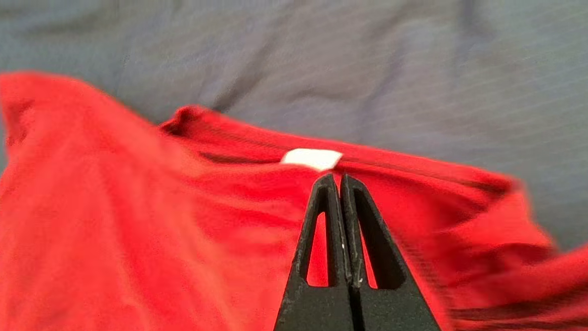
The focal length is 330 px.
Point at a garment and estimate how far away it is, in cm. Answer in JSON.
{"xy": [149, 216], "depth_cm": 18.7}
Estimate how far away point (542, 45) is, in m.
0.181
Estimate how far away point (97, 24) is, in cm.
22.2
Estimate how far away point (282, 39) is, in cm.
19.9
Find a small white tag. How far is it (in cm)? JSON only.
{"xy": [318, 158], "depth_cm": 16.9}
